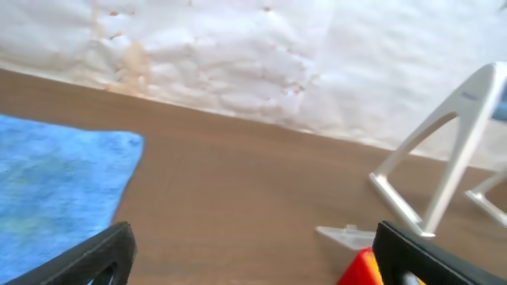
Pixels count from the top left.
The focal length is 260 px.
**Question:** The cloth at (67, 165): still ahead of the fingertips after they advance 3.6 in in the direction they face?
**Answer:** Yes.

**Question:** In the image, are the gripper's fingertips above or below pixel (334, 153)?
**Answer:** In the image, the gripper's fingertips are below pixel (334, 153).

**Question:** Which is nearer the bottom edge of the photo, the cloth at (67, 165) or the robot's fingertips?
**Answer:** The robot's fingertips are closer to the bottom edge than the cloth at (67, 165).

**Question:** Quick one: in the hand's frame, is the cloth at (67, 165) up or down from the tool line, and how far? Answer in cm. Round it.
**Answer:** Shift 10 cm down.

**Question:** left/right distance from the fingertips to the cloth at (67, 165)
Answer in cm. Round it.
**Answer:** I'd say 25 cm to the left.

